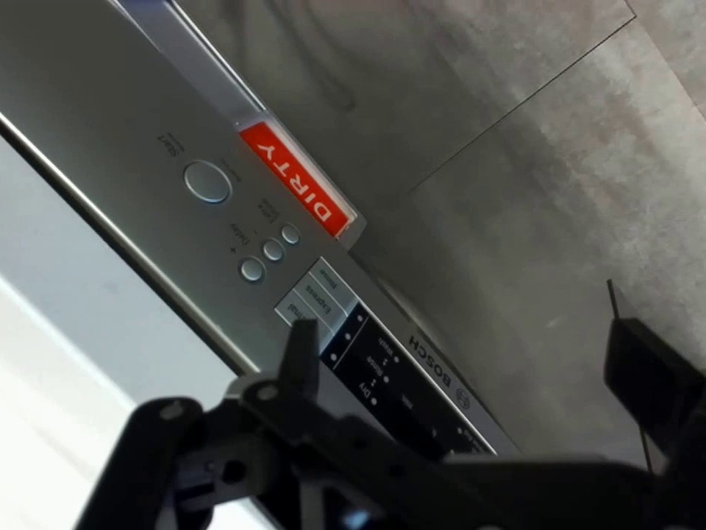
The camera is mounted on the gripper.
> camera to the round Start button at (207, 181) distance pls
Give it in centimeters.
around 23.9 cm
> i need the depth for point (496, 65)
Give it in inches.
around 34.7 in
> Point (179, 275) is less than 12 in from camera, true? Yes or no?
yes
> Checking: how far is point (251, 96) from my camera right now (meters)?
around 0.310 m
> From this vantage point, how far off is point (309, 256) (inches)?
around 10.2 in
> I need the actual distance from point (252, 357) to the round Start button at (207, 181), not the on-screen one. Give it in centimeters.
around 8.1 cm
